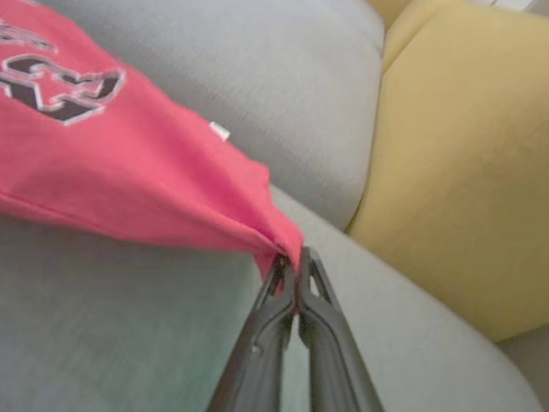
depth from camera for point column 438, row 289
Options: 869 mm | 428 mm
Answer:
428 mm
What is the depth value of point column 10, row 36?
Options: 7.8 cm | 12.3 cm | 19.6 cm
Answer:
19.6 cm
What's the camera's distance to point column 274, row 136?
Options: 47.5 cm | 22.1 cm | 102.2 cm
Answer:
47.5 cm
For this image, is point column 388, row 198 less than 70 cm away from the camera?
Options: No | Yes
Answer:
Yes
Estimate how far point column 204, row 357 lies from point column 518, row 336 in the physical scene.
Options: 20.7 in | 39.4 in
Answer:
20.7 in
